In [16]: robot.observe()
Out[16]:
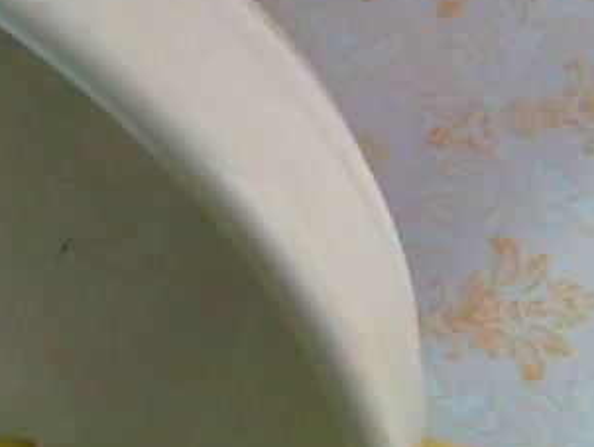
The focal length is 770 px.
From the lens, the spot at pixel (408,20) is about 27.9 cm away.
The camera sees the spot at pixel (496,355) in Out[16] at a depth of 31.2 cm.
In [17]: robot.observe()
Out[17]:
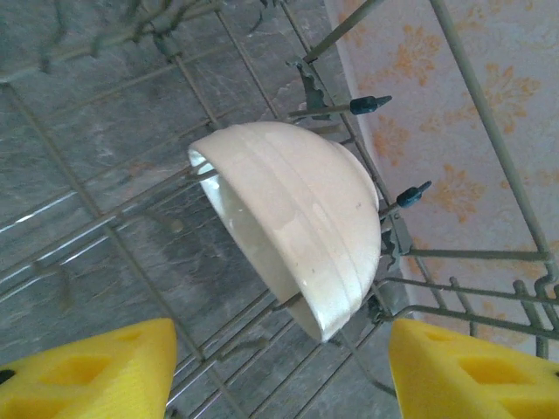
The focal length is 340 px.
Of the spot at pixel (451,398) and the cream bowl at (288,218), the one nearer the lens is the spot at pixel (451,398).
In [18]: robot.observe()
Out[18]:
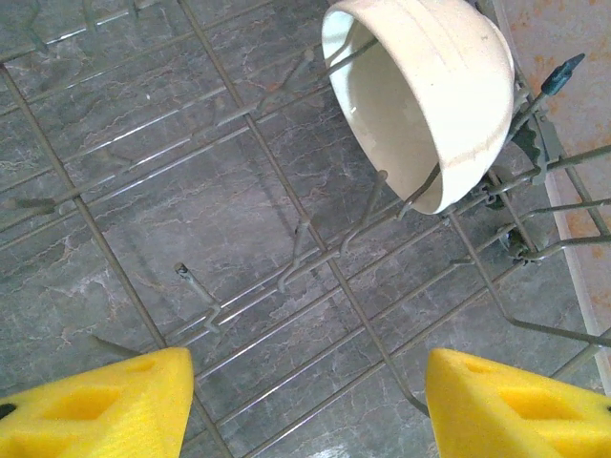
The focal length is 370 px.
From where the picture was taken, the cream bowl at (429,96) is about 13.8 cm away.
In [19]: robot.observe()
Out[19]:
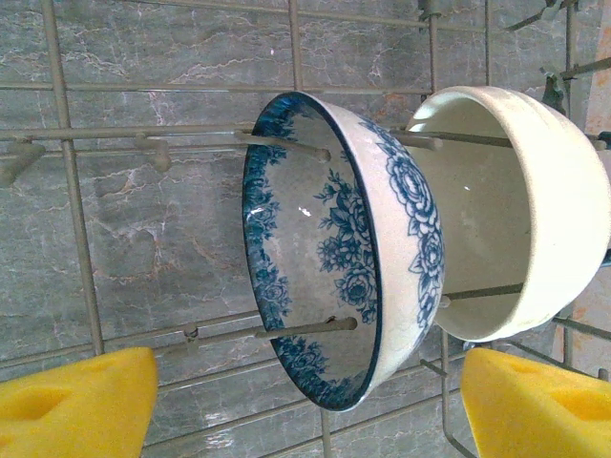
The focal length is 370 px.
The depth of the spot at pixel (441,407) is 29.4 cm.
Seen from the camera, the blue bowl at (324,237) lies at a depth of 18.9 cm.
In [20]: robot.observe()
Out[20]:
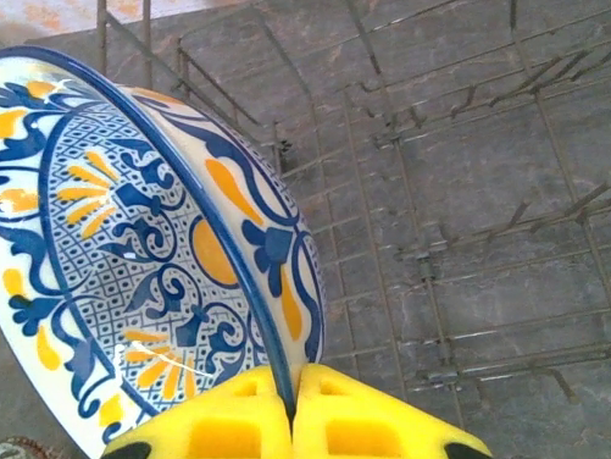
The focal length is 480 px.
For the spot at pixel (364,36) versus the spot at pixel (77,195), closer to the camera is the spot at pixel (77,195).
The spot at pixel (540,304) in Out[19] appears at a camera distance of 13.5 cm.
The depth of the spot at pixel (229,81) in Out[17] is 27.0 cm.
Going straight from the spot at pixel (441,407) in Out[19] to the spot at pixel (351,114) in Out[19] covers 26.9 cm.
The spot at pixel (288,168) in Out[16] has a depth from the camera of 6.9 cm.
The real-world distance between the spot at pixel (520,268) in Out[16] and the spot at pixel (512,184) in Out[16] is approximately 3.3 cm.
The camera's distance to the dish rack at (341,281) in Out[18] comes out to 24.6 cm.
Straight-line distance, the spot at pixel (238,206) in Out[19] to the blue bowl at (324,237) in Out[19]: 6.3 cm.
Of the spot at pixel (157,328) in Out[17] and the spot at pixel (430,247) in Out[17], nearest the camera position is the spot at pixel (157,328) in Out[17].
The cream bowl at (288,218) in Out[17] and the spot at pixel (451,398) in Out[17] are 7.5 cm apart.
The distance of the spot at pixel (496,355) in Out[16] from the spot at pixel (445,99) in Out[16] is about 10.3 cm.
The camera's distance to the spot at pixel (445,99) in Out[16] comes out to 28.5 cm.
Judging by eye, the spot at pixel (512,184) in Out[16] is 29.1 cm from the camera.
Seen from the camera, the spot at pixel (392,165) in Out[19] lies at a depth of 10.6 cm.
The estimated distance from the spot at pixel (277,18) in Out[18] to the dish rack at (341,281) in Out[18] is 20.2 cm.
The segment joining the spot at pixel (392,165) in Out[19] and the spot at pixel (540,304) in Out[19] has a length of 8.2 cm.
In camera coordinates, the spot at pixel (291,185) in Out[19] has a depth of 18.4 cm.
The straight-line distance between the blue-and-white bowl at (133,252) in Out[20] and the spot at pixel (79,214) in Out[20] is 2.1 cm.
